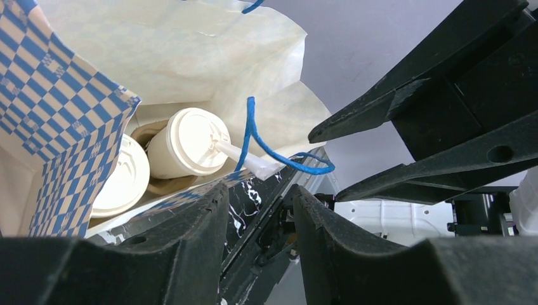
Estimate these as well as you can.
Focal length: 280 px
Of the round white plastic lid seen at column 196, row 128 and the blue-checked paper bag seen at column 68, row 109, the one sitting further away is the round white plastic lid.
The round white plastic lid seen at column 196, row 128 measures 0.085 metres across.
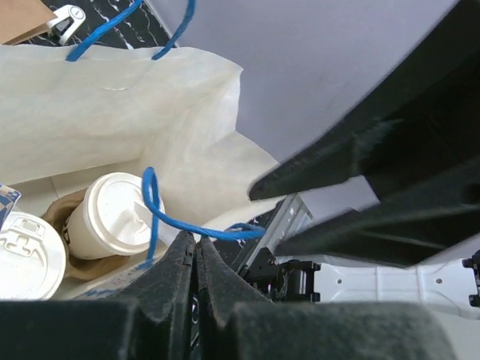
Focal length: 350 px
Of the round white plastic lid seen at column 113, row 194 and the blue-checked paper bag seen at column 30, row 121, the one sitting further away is the round white plastic lid.
